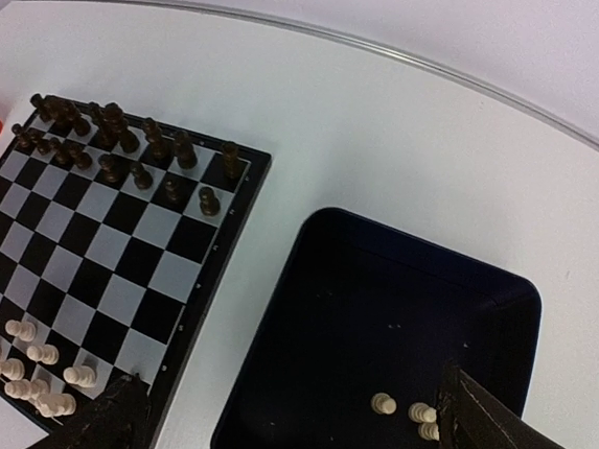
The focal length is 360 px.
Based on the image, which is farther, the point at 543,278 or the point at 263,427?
the point at 543,278

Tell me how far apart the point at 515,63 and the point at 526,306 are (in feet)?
1.048

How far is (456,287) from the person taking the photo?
0.259 metres

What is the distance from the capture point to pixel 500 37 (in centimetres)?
34.7

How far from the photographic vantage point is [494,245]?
29.5 centimetres

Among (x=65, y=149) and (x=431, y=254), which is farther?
(x=65, y=149)

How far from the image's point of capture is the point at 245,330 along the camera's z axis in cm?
25.5

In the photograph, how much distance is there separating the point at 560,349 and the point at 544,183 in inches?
6.97

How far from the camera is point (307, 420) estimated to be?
0.754 feet

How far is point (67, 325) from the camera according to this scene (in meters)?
0.229

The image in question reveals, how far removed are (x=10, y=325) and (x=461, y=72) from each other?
1.834 ft

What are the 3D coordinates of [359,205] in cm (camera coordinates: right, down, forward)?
(5.1, -1.6, 30.3)

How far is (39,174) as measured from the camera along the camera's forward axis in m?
0.280

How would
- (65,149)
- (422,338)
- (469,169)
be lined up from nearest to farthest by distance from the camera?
1. (422,338)
2. (65,149)
3. (469,169)

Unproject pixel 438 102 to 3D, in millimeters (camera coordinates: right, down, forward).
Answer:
(154, -134, 362)

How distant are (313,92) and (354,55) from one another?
0.276 feet

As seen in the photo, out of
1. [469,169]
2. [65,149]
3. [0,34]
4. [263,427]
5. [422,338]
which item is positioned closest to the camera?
[263,427]

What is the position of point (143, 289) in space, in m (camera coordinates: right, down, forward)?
(-0.115, 0.049, 0.246)

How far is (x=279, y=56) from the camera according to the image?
376 mm

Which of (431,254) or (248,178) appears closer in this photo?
(431,254)

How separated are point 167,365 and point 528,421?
29.3 cm

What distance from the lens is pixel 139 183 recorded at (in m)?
0.273

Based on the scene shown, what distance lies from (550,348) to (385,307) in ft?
0.550
